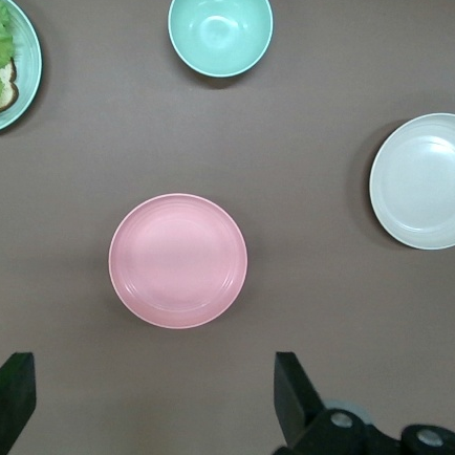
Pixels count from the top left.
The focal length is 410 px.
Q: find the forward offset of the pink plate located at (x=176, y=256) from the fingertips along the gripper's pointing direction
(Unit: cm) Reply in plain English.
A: The gripper's remaining advance to be level with the pink plate located at (x=176, y=256) is 43.3 cm.
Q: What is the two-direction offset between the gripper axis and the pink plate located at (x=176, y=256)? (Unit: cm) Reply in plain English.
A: In the tool frame, pointing the fingers straight at the pink plate located at (x=176, y=256) calls for a shift of 0.2 cm to the right and 4.7 cm down.
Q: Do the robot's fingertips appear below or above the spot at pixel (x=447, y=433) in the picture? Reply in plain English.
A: The robot's fingertips appear above the spot at pixel (x=447, y=433) in the picture.
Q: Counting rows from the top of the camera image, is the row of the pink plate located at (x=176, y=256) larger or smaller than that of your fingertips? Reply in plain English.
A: The row number is smaller for the pink plate located at (x=176, y=256).
